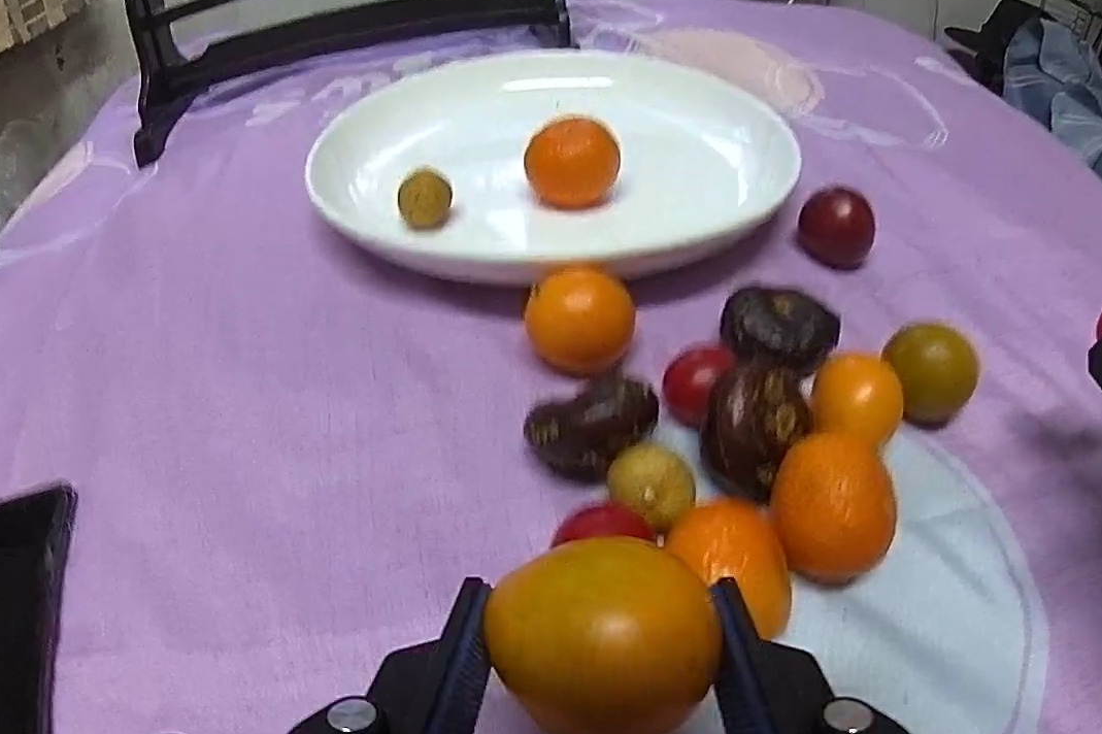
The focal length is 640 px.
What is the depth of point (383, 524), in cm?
19.3
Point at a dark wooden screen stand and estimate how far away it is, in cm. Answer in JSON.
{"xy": [339, 10], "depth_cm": 39.6}
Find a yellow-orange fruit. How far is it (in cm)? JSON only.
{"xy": [607, 639], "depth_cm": 9.2}
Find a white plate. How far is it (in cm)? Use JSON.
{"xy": [690, 103], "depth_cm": 35.8}
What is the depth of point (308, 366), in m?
0.231
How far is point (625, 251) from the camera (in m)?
0.224
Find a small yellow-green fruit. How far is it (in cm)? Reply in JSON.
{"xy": [424, 198], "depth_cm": 26.6}
